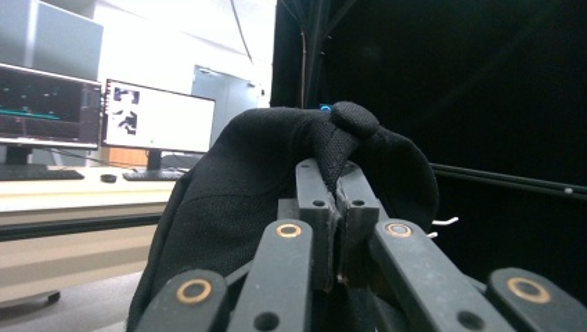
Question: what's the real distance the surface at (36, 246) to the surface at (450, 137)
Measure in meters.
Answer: 1.68 meters

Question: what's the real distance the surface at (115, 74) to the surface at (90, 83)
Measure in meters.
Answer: 2.25 meters

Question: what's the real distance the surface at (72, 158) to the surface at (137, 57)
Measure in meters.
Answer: 2.41 meters

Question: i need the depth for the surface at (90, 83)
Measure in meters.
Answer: 1.52 meters

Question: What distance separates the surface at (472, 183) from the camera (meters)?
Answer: 1.14 meters

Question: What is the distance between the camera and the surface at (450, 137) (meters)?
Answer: 1.19 meters

